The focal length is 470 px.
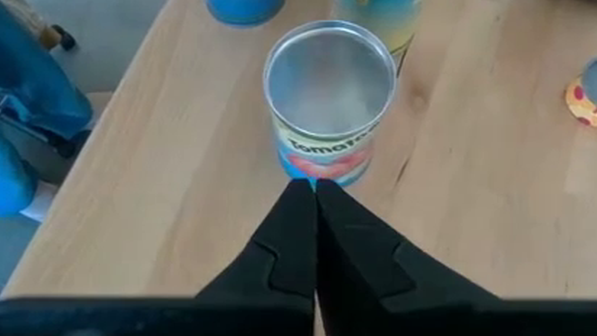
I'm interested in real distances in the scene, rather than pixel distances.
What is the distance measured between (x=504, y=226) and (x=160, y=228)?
1.051 ft

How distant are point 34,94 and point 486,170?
3.330 feet

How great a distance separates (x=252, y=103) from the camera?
33.6 cm

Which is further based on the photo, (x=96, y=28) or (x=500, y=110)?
(x=96, y=28)

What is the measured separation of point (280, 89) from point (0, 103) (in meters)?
1.075

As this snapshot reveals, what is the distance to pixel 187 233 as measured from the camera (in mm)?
309

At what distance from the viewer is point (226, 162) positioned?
0.323 metres

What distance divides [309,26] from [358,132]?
0.205 feet

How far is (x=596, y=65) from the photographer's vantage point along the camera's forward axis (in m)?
0.471

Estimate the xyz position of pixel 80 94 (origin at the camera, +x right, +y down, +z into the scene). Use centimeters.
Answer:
(-60.5, -20.1, 122.8)

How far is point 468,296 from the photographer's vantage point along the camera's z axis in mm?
61

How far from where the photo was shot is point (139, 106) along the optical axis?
1.108 feet

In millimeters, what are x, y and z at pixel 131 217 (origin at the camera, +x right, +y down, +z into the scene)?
(-115, 34, 313)

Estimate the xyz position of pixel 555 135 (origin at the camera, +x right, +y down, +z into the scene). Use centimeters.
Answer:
(25.5, -3.4, 48.3)

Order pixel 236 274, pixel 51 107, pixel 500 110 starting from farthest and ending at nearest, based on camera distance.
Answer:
1. pixel 51 107
2. pixel 500 110
3. pixel 236 274

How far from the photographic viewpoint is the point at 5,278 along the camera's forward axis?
1.249m

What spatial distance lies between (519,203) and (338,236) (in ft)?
1.431

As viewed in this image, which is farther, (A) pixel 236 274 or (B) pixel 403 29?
(B) pixel 403 29

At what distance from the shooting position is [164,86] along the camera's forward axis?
0.342 metres

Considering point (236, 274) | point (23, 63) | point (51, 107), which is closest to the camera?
point (236, 274)

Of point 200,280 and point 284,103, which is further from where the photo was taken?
point 200,280

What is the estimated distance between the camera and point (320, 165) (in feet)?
0.877

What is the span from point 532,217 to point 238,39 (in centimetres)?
32.0
